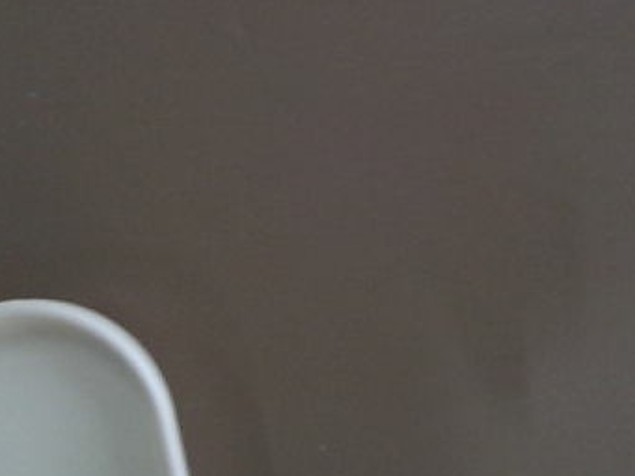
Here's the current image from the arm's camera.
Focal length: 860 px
(1) For the log: distance between the spot at <205, 71> and the spot at <311, 13> (cm)?
Solution: About 3.0 cm.
(2) So how far away from us is the spot at <406, 449> in this picture (cm)?
Solution: About 21.6 cm.
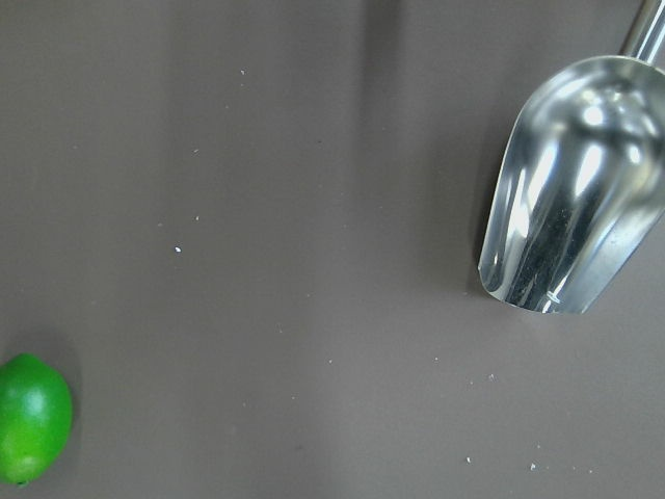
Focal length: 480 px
(3) For the log: distance between the spot at <186, 255> and the spot at <170, 301> (cm)?
Solution: About 3.2 cm.
(4) So how far away from us is the spot at <334, 201> in this picture (cm)?
Solution: About 30.0 cm.
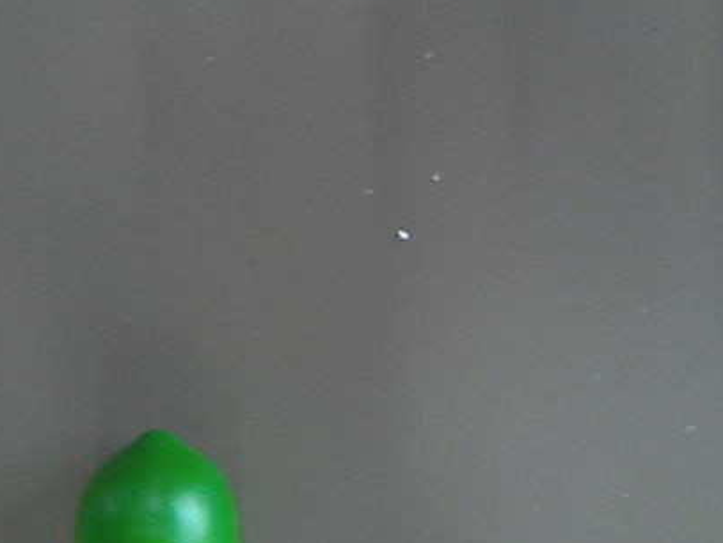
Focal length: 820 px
(5) For the log: distance between the spot at <23, 16> and the spot at <659, 423> (cm)?
Solution: About 26.7 cm.
(6) So how far away from us is the spot at <150, 7> in this picture (cm)?
Solution: About 28.4 cm.
